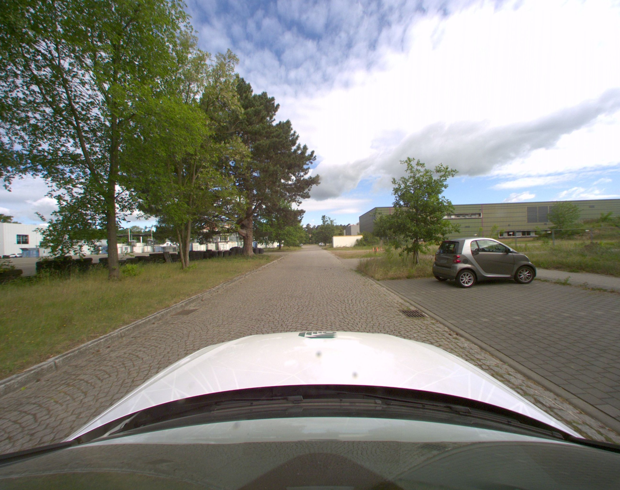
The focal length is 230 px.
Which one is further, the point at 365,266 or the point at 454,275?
the point at 365,266

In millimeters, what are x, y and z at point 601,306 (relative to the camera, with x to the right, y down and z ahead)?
(5896, 1274, 4759)

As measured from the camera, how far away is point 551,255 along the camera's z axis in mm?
9912

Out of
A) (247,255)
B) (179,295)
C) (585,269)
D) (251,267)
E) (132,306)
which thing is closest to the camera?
(132,306)

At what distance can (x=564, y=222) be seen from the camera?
4583cm

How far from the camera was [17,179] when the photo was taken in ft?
26.3

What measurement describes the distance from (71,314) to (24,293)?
16.3 ft

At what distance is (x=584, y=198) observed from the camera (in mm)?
62949

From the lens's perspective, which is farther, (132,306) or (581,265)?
(581,265)

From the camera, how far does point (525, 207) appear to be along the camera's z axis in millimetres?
62705

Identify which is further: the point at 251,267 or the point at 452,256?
the point at 251,267

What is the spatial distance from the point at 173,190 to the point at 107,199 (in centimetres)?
230

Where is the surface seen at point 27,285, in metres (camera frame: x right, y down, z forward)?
(-10.66, 1.54, 8.61)

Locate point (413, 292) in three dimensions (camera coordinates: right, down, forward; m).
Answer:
(3.06, 1.48, 7.17)

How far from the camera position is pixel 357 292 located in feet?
23.7

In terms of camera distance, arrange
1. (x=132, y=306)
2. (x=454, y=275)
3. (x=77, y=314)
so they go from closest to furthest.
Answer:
1. (x=77, y=314)
2. (x=132, y=306)
3. (x=454, y=275)

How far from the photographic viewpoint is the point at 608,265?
787 cm

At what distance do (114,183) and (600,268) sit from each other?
56.8 ft

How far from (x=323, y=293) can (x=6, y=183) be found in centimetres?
1237

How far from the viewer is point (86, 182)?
303 inches

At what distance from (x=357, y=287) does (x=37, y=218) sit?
1390cm

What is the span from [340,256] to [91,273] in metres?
20.2

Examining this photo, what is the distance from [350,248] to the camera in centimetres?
4248
